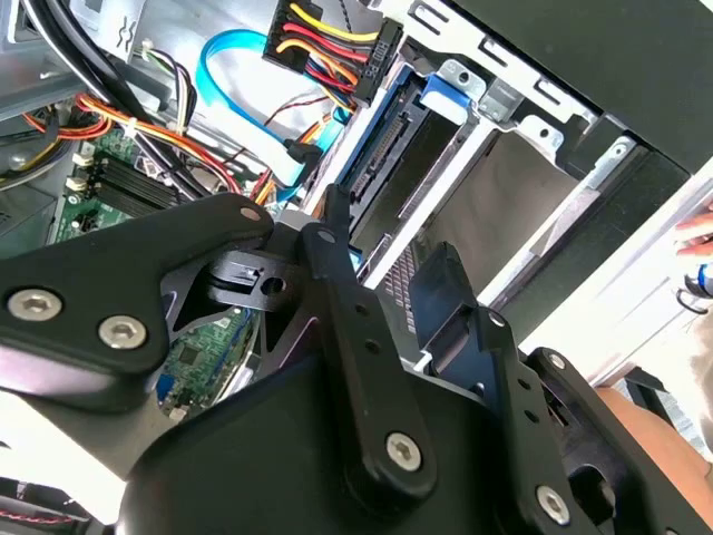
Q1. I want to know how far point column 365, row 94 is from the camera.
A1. 13.1 cm

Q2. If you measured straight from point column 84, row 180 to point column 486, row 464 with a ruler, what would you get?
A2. 32.7 cm

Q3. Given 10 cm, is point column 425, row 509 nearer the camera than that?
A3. yes

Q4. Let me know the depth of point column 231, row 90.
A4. 30.2 cm

